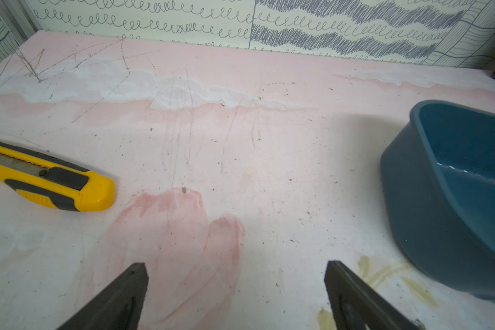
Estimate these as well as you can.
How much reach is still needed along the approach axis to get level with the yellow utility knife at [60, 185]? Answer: ~6.5 cm
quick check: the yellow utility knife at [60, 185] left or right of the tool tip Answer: left
